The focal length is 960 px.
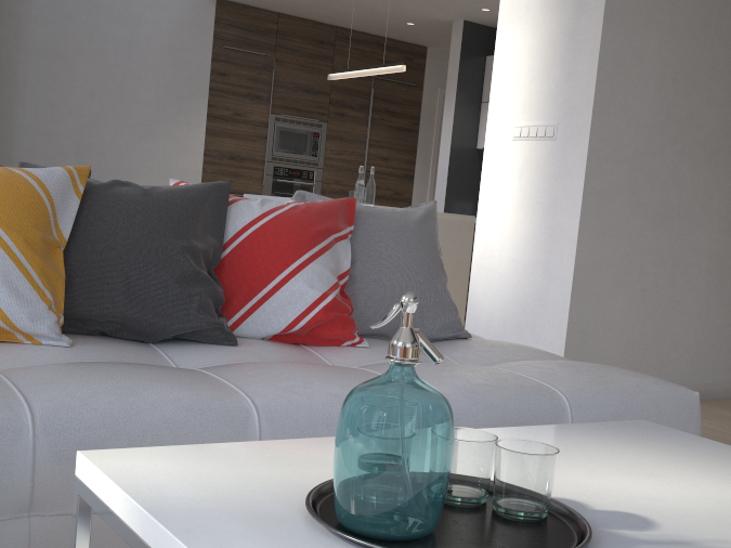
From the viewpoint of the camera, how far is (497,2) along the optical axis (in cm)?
739

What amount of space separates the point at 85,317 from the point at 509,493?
1.43m

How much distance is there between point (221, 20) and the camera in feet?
27.7

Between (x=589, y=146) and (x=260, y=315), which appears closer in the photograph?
(x=260, y=315)

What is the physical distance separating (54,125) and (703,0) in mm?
5173

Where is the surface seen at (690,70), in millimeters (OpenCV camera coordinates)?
(1591, -995, 4664)

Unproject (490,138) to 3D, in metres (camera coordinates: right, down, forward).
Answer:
(0.64, -0.70, 4.95)

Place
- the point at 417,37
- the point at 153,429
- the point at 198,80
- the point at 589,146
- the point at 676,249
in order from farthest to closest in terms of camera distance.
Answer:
the point at 417,37
the point at 198,80
the point at 676,249
the point at 589,146
the point at 153,429

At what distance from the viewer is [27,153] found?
7708 millimetres

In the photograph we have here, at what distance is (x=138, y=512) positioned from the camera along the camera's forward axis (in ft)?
3.49

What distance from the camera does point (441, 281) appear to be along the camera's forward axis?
2884mm

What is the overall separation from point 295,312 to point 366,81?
7.02 meters

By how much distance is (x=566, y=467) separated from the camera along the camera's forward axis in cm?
141

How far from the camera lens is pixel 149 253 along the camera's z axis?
2.33 metres

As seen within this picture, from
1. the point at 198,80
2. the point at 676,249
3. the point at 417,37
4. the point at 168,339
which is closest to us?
the point at 168,339

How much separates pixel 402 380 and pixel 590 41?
3685 millimetres

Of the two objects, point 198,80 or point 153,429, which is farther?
point 198,80

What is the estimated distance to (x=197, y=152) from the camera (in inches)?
332

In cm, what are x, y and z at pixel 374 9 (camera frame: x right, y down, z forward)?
(8, -222, 813)

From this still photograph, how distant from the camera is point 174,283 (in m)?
2.33

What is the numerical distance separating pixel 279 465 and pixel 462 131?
7197mm

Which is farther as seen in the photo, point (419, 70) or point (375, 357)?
point (419, 70)

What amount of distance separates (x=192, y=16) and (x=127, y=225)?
636 centimetres
